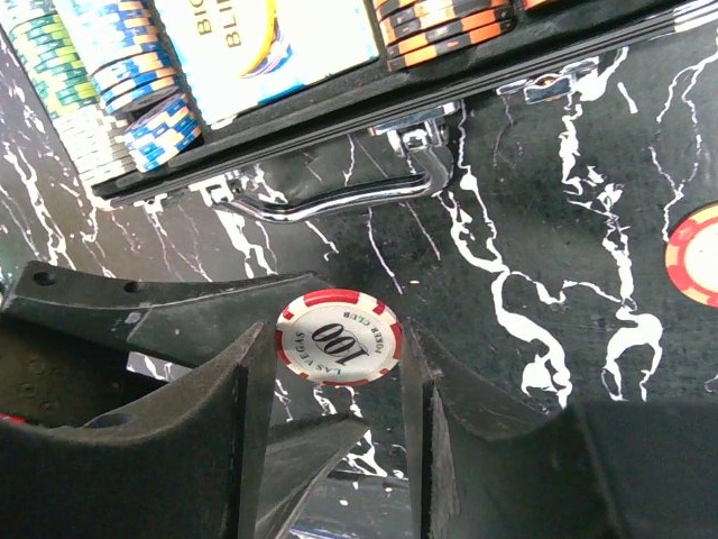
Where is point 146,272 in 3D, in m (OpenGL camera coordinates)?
(-0.149, -0.002, -0.341)

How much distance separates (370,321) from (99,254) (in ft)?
0.964

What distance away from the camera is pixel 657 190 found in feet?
0.554

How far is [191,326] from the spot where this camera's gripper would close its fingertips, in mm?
77

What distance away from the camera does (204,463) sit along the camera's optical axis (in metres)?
0.071

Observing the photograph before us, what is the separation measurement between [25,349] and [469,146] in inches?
7.22

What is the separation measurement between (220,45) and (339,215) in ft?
0.299

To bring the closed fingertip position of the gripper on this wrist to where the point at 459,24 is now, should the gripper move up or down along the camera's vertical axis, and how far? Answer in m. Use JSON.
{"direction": "up", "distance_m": 0.087}

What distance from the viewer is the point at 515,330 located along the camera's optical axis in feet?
0.724

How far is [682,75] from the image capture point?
152 millimetres

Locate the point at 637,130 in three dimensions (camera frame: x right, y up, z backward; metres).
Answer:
(0.095, 0.047, -0.164)

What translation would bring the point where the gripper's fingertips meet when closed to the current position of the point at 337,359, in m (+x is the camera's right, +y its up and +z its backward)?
(-0.001, -0.009, -0.003)

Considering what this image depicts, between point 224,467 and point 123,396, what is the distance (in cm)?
13.2

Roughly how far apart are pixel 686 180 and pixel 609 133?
0.098 feet

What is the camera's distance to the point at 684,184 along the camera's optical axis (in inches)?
6.46

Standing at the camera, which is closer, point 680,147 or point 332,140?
point 680,147

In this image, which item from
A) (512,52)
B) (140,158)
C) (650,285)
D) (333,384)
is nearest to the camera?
(512,52)

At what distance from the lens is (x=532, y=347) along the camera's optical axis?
0.724 feet

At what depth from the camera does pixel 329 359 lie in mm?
152

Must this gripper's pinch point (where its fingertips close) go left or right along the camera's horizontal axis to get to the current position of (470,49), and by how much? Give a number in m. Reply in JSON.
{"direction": "right", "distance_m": 0.039}

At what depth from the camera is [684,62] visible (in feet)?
0.492

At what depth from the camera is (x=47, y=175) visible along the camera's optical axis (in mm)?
348

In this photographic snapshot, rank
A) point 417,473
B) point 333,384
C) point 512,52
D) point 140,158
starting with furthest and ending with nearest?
point 140,158 → point 333,384 → point 512,52 → point 417,473

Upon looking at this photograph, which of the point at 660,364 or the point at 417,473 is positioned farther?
the point at 660,364

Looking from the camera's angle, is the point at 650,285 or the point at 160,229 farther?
the point at 160,229

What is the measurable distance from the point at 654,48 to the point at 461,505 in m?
0.159

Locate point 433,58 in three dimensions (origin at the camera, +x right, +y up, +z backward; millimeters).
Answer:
(22, 63, -146)
